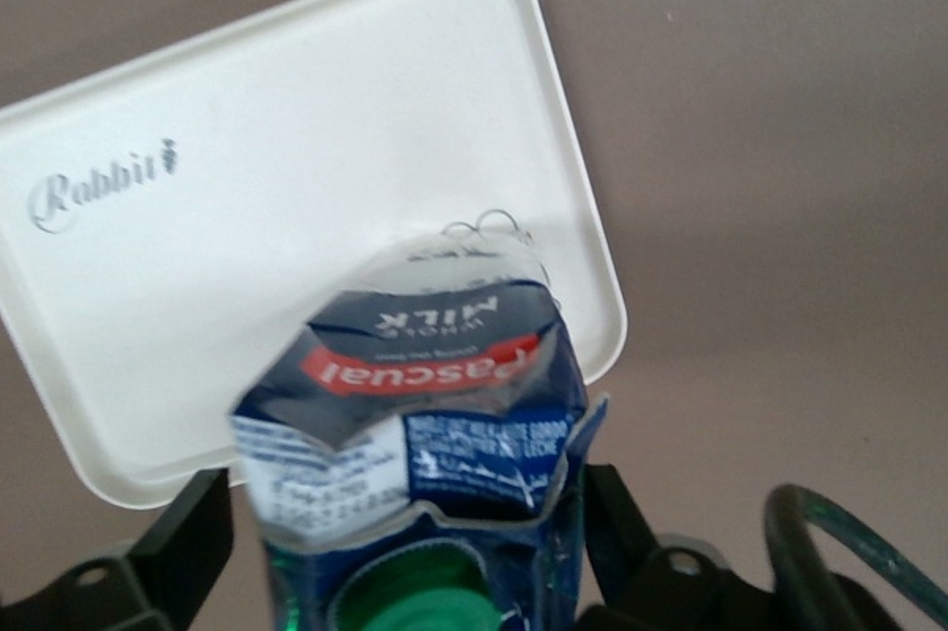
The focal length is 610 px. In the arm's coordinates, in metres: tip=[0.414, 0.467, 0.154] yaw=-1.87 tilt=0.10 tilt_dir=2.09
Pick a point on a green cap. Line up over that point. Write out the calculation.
Green cap: pixel (424, 587)
Spot straight below the gripper: (443, 319)
Offset right in the image ≈ 0.009 m, ignoring height (the point only appears left of the landing spot because of the viewpoint)
Offset up in the image ≈ 0.010 m, ignoring height (the point only appears below the landing spot because of the viewpoint)
Image right, in the arm's axes = (cos(yaw), sin(yaw)) = (cos(-1.87), sin(-1.87)) = (-0.295, -0.956)
Image up, in the arm's axes = (-sin(yaw), cos(yaw)) = (0.956, -0.295)
Move = offset right · image right + offset up · image up = 0.009 · (-0.295, -0.956) + 0.010 · (0.956, -0.295) = (0.007, -0.012) m
Goal = tip + move = (0.414, 0.467) + (0.007, -0.012) = (0.421, 0.455) m
Length of the move = √(0.007² + (-0.012)²) = 0.014 m
Lined up to begin with (within 0.02 m)? 0.014 < 0.02, so yes
